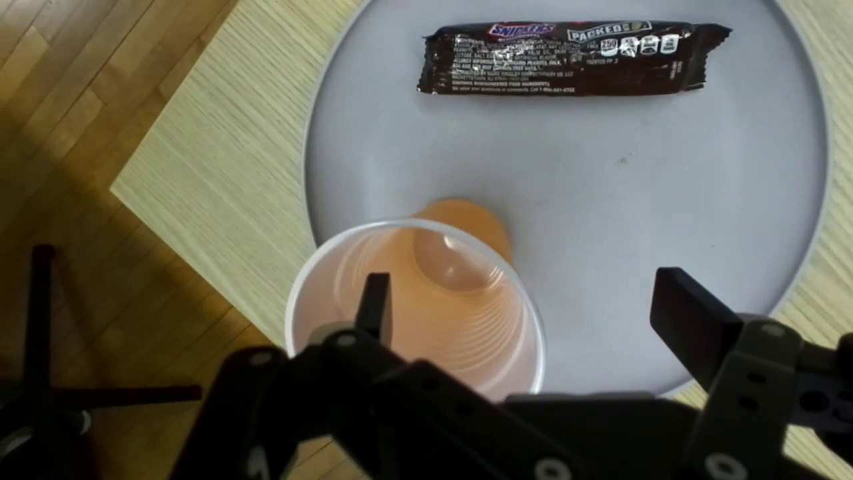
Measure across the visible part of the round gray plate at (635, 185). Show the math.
Real span ≈ 27.1 cm
Edges: (306, 196), (824, 196)
Span in the image = 824 − 306 = 518 px
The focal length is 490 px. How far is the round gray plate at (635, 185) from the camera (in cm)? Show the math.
Depth = focal length × real span ÷ span in the image = 490 × 27.1 ÷ 518 = 25.6 cm
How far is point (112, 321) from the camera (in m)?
1.398
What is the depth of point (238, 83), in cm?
28.6
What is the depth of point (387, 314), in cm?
14.2
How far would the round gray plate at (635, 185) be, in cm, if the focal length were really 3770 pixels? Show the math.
Depth = focal length × real span ÷ span in the image = 3770 × 27.1 ÷ 518 = 197.2 cm
